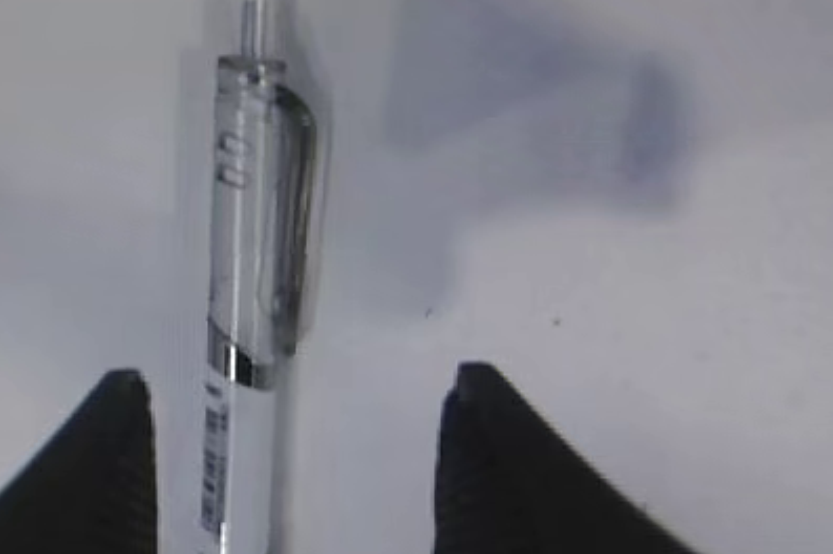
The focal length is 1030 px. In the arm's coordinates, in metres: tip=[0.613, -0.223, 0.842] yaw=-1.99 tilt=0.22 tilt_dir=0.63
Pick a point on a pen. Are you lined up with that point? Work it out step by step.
Pen: pixel (263, 120)
Where the gripper would land: (338, 242)
Error right in the image ≈ -0.012 m
Error up in the image ≈ 0.021 m
Image right, in the arm's axes = (cos(yaw), sin(yaw)) = (cos(-1.99), sin(-1.99)) = (-0.407, -0.913)
Image up, in the arm's axes = (-sin(yaw), cos(yaw)) = (0.913, -0.407)
Move = error right × image right + error up × image up = -0.012 × (-0.407, -0.913) + 0.021 × (0.913, -0.407) = (0.024, 0.002) m
Goal = tip + move = (0.613, -0.223) + (0.024, 0.002) = (0.637, -0.221) m
Distance to move = √(0.024² + 0.002²) = 0.024 m
Lined up (within 0.02 m)? 0.024 ≥ 0.02, so no
